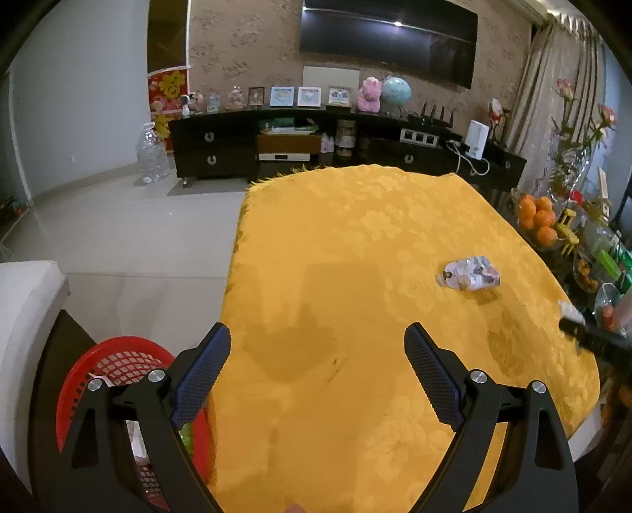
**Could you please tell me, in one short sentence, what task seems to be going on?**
The gripper seems to be about to pick up a crumpled plastic item from the table, perhaps to tidy up.

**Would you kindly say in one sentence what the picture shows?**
It shows a two-jawed gripper in front of a table covered with a yellow cloth in a living room.

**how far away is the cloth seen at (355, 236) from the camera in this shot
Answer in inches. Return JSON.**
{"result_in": 14.3}

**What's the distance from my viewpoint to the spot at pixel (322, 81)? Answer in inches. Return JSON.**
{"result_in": 49.9}

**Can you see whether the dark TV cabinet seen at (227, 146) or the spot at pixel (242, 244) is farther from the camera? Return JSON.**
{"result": "dark TV cabinet seen at (227, 146)"}

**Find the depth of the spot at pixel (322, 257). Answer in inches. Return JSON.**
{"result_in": 12.7}

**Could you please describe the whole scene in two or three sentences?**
A black gripper faces a table with a yellow patterned cloth, on which lies a small crumpled plastic item, while a red basket stands to the left. Oranges, flowers and other items are crowded along the right side. In the background, a long dark cabinet holding framed pictures, a pink plush toy and a globe stands beneath a wall-mounted television.

